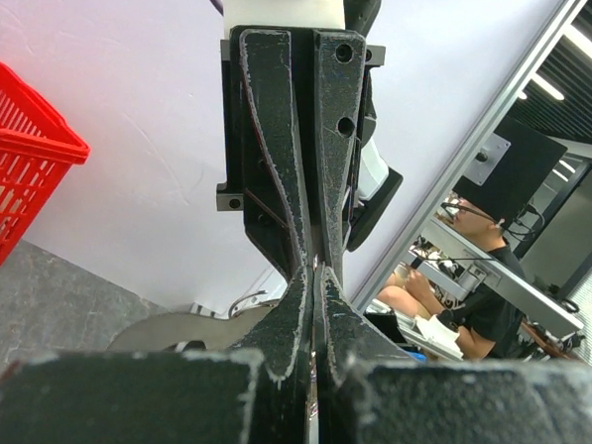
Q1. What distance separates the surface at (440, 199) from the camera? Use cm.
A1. Depth: 83.2 cm.

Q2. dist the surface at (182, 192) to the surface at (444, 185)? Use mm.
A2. It's about 504 mm.

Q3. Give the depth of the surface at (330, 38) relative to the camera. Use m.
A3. Estimated at 0.187 m.

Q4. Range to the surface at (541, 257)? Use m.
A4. About 4.756 m from the camera.

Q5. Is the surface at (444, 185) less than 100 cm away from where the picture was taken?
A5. yes

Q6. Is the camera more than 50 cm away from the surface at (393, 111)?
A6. yes

